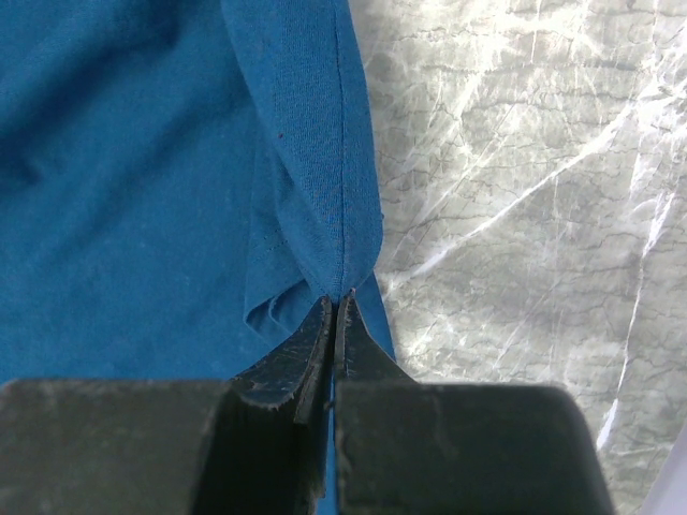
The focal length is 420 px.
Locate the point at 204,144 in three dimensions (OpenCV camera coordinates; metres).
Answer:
(-0.070, -0.052, 0.199)

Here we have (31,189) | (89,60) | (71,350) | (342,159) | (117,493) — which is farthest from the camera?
(71,350)

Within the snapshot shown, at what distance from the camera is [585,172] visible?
0.197m

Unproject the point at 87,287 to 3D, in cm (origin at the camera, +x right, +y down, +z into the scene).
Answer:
(-13.8, 1.7, 21.9)

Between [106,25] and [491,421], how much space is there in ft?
0.692

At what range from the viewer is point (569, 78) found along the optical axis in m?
0.188

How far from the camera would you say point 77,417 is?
3.2 cm

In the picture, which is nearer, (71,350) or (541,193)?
(541,193)

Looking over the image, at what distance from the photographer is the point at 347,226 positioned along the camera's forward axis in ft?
0.473

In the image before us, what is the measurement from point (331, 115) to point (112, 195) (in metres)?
0.126

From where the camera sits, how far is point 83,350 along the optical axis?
9.00 inches

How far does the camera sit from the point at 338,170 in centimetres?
14.5

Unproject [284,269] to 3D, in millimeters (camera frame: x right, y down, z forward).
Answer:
(-31, 7, 195)

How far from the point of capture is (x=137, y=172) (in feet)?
0.662

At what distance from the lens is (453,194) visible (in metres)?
0.203

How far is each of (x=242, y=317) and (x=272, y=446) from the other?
17.5cm

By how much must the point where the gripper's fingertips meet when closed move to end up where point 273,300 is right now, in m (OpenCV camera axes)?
(-0.032, 0.003, 0.053)

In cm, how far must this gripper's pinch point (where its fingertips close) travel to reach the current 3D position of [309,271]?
2.3

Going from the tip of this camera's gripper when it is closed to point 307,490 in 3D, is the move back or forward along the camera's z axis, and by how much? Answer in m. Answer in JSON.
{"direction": "back", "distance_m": 0.077}

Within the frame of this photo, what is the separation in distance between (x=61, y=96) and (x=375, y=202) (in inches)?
5.95

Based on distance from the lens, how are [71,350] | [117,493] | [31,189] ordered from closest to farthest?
[117,493] → [31,189] → [71,350]

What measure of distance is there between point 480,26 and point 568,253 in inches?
4.49

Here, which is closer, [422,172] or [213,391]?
[213,391]

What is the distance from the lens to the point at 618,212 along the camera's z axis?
200 millimetres

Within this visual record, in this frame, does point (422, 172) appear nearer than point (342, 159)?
No

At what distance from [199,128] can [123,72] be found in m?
0.040

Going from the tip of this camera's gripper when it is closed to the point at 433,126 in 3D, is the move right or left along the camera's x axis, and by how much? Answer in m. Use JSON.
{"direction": "right", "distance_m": 0.043}
